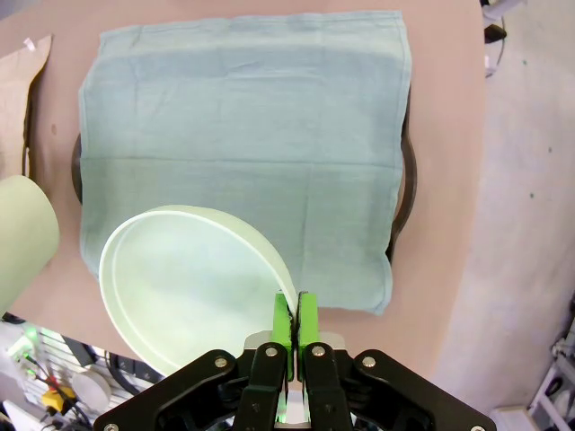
When the green bowl at x=193, y=283 and the point at x=145, y=31 are compared by camera distance, the farther is the point at x=145, y=31.
Between the point at x=491, y=352 and the point at x=540, y=27, the more distant from the lens is the point at x=491, y=352.
Checking the point at x=219, y=323 against the point at x=321, y=101, the one with less depth is the point at x=219, y=323.
Looking at the point at x=53, y=86 and the point at x=539, y=58, the one further back is the point at x=539, y=58.
